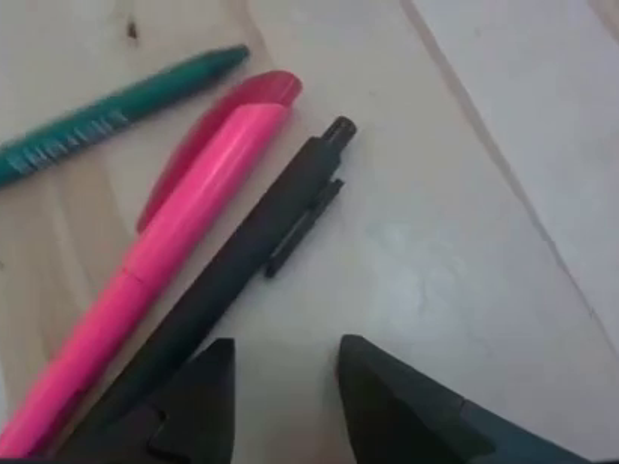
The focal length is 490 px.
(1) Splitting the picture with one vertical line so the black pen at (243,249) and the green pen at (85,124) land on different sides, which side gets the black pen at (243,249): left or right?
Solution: right
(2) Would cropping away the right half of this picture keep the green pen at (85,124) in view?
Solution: yes
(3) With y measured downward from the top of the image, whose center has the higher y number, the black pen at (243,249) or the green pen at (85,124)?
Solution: the black pen
